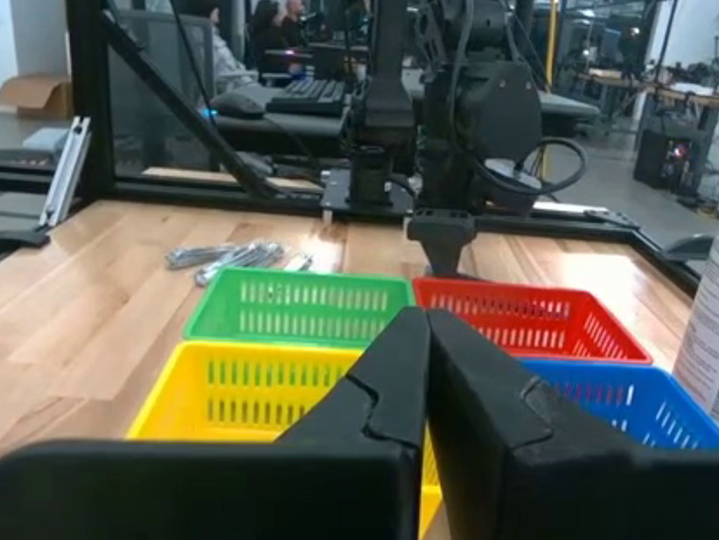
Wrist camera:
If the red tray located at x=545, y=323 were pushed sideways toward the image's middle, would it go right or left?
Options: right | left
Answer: left
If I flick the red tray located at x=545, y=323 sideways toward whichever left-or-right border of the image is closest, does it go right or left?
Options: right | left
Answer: right
